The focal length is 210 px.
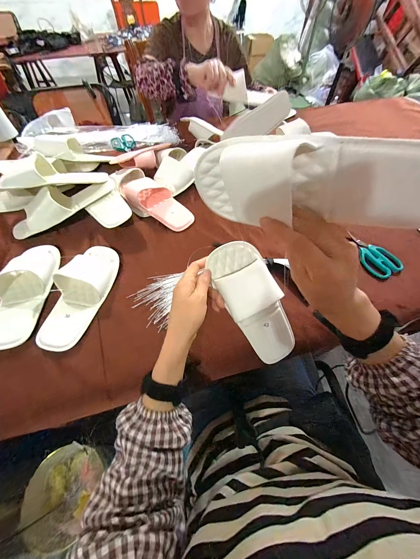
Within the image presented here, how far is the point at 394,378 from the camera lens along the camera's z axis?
25.0 centimetres

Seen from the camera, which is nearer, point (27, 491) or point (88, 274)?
point (88, 274)

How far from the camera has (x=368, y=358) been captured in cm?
26.6

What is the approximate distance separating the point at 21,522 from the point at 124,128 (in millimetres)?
1328

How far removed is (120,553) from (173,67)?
1.01 meters

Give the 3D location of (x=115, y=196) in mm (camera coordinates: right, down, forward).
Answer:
(-240, -212, 536)

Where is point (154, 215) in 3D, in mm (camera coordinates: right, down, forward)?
(-146, -168, 550)

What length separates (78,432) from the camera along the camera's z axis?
76.5 centimetres

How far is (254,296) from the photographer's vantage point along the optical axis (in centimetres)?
32.6

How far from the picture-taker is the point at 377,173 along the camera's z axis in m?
0.17

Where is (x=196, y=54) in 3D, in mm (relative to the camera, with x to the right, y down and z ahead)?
(-53, -883, 822)

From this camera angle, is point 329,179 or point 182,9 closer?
point 329,179

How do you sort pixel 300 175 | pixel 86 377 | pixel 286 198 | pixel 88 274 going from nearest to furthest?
pixel 286 198 < pixel 300 175 < pixel 86 377 < pixel 88 274

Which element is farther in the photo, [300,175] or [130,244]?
[130,244]

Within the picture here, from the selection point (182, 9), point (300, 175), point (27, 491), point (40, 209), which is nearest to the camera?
point (300, 175)

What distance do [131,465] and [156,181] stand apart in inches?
24.44

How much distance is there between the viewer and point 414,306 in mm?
442

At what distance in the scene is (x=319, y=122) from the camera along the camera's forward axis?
3.490 feet

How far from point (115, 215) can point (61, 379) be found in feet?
1.19

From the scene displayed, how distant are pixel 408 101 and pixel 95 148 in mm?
1392

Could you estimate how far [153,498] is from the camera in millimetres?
241

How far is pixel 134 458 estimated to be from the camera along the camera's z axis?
243mm

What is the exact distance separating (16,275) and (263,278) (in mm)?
520
